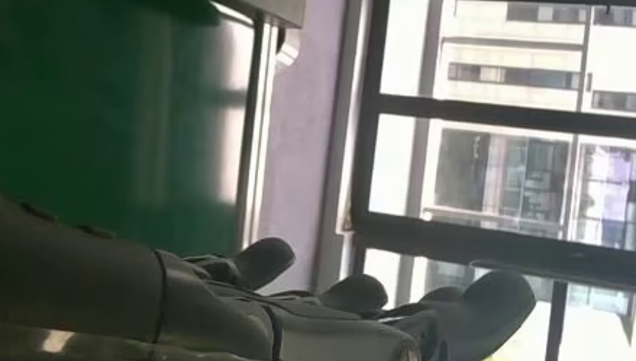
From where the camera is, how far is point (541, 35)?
245.0 cm

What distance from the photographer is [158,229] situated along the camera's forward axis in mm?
616

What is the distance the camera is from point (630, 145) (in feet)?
7.593

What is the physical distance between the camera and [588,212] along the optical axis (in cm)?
238.6

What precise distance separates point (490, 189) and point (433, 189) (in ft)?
0.786

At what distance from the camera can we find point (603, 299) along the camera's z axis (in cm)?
233.2

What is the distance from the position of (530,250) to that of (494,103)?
0.611 meters

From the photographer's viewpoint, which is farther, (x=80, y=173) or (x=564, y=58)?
(x=564, y=58)

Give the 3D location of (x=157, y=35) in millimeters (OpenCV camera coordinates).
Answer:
(-144, -132, 567)

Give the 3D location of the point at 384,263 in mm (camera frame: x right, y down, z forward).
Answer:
(292, 351, 2705)

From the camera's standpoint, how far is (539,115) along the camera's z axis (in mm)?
2458

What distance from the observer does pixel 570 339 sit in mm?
2392

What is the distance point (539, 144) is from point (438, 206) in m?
0.495

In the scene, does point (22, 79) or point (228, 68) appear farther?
point (228, 68)

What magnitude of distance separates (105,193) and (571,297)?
222.2 cm

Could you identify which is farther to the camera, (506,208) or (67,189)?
(506,208)

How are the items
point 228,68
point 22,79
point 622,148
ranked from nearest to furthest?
point 22,79 → point 228,68 → point 622,148

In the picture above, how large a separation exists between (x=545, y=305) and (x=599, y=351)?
0.827 feet

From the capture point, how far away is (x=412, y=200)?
2.689m

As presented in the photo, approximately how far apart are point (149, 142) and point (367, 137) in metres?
2.162

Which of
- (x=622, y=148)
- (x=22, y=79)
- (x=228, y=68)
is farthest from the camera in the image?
(x=622, y=148)

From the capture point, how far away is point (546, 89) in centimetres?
245.2

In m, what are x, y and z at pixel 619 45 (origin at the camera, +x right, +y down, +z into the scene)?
(1.186, -0.528, 2.333)
